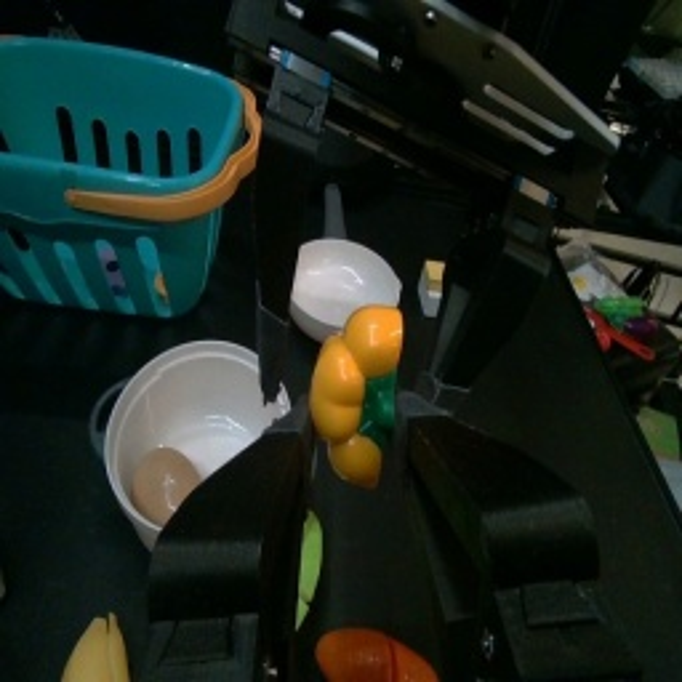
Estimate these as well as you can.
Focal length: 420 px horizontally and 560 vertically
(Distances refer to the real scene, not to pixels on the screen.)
* **direct distance the spot at 560,566–the spot at 182,592:** 6 cm
* **direct distance the spot at 193,600–the spot at 552,590:** 6 cm
* **depth to the spot at 528,552:** 7 cm
* **the spot at 552,590 distance from lens:** 7 cm
* **the spot at 193,627 range from camera:** 7 cm
* **sensor-to-spot at 209,582 distance:** 7 cm
